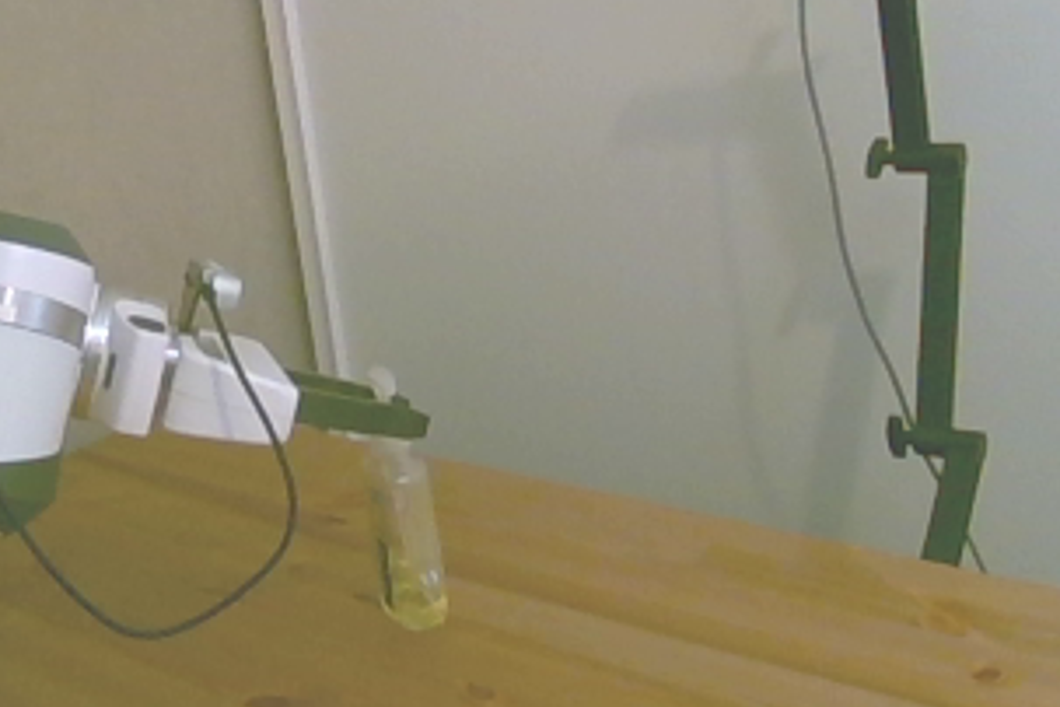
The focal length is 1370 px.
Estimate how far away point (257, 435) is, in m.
0.809
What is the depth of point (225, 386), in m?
0.805
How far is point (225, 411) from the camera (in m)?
0.806
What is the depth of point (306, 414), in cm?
87.2
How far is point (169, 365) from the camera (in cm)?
82.0
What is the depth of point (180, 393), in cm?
80.8
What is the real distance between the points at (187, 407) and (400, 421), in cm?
15.7
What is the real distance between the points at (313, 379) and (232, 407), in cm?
13.8
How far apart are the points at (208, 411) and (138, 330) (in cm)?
6.6
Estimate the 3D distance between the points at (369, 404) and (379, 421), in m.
0.014
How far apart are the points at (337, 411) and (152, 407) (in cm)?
12.9
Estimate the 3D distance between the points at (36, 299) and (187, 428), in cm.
12.1
